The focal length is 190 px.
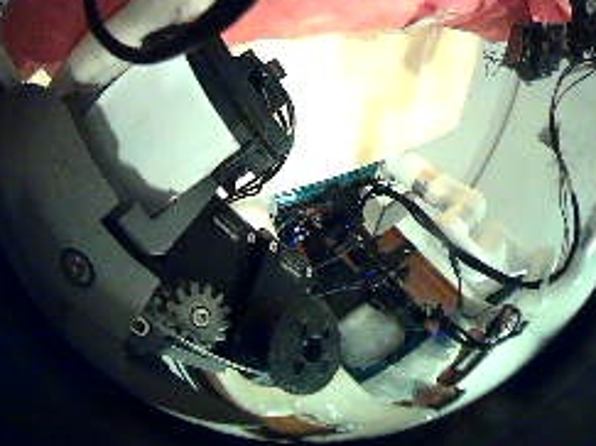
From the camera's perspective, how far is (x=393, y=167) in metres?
0.501

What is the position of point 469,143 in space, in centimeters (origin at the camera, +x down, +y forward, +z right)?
(-31.2, 82.8, 105.4)

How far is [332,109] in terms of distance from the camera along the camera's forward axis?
254 millimetres

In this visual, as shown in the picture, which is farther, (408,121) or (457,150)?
(457,150)

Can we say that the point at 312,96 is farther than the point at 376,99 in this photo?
No

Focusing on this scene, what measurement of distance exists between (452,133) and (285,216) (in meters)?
1.150

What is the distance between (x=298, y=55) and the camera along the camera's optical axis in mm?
163

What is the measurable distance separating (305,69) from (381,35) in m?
0.153

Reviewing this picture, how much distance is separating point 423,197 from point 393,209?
97.0 centimetres

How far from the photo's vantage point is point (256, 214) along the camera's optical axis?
375mm

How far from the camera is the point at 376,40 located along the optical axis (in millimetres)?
171

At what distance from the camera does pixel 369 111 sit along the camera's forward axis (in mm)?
290

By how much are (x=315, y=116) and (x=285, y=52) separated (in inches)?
4.52

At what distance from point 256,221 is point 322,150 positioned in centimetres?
18.0

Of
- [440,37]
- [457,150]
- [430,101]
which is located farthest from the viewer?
[457,150]

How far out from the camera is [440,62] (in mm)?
256

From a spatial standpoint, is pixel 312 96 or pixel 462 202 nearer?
pixel 312 96

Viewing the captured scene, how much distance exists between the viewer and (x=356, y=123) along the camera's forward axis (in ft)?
0.989

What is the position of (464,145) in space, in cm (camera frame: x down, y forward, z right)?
(-31.3, 86.3, 104.1)

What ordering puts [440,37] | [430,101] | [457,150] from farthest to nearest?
1. [457,150]
2. [430,101]
3. [440,37]

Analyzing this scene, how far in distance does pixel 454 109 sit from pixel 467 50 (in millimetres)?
221

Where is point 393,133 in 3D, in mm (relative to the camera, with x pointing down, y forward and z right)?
(-186, 377, 230)

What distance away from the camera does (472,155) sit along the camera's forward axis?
86.1 centimetres
